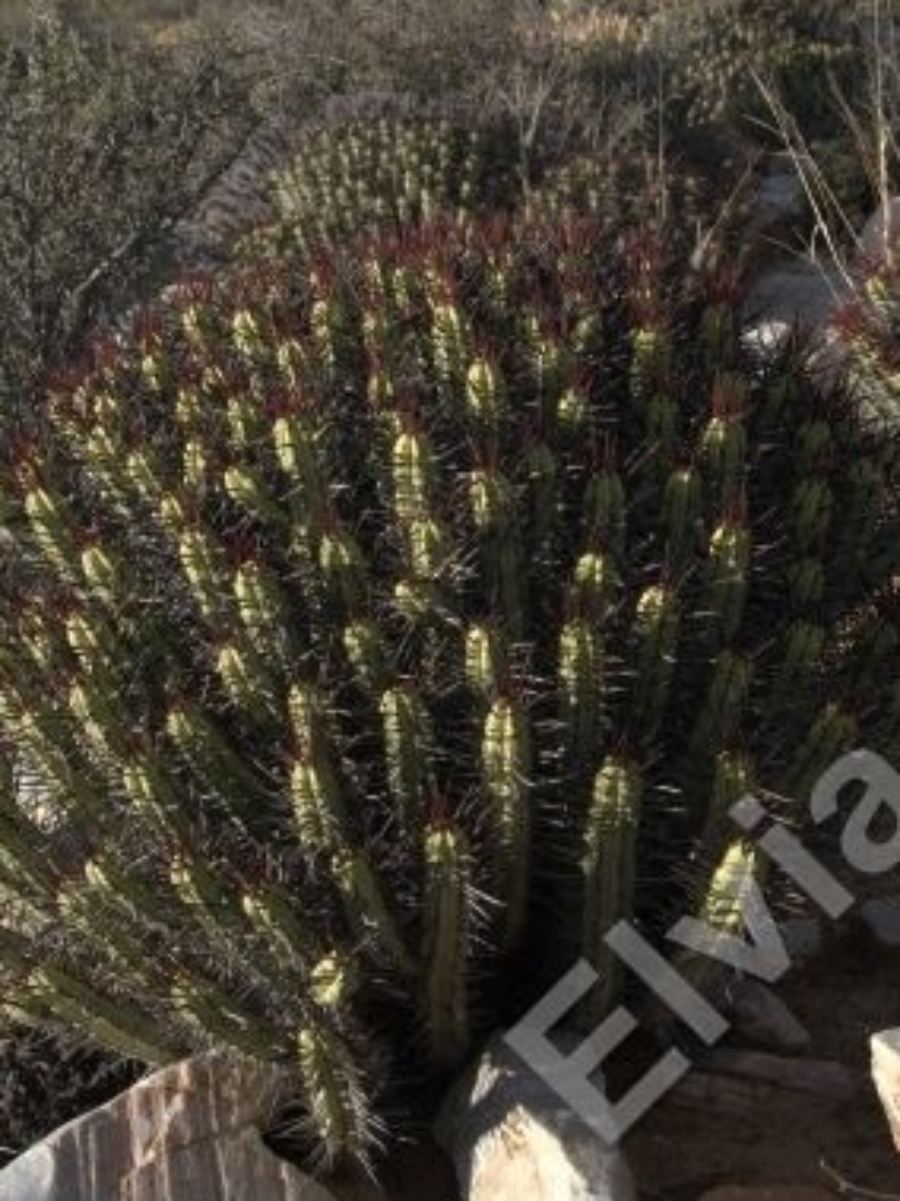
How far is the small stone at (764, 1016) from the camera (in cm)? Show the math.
Endpoints: (734, 980), (796, 1054)
Real size ~ 16.9 cm
Apparent size = sqrt((796 - 734)**2 + (1054 - 980)**2) = 97 px
Focal length ~ 1900 px
Distance from the camera = focal length * real size / apparent size = 1900 * 16.9 / 97 = 331.0 cm
